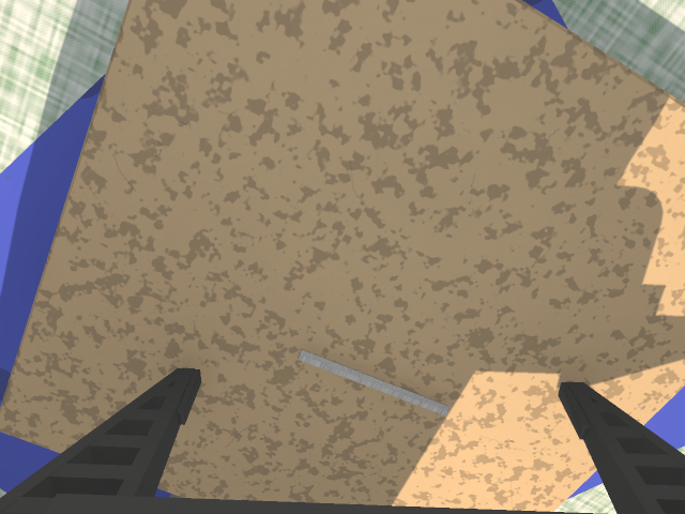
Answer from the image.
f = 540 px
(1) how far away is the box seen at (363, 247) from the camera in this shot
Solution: 12.7 cm, roughly.
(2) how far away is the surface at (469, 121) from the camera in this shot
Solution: 11.3 cm, roughly.
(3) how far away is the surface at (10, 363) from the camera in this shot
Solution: 20.2 cm, roughly.
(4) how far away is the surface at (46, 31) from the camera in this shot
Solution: 15.1 cm, roughly.
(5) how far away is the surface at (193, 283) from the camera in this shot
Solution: 13.2 cm, roughly.
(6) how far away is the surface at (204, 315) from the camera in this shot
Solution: 13.6 cm, roughly.
